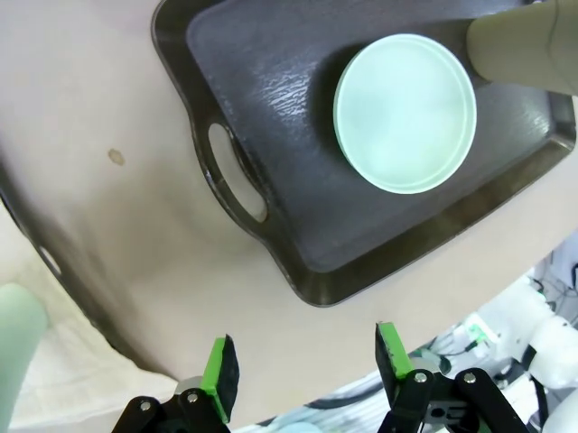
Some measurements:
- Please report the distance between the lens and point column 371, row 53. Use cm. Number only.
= 20.3
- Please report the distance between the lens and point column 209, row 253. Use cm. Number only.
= 27.6
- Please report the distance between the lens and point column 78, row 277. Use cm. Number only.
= 24.9
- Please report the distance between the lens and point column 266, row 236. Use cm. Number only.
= 27.3
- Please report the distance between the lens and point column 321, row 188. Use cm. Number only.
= 28.0
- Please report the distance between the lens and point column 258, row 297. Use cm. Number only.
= 30.8
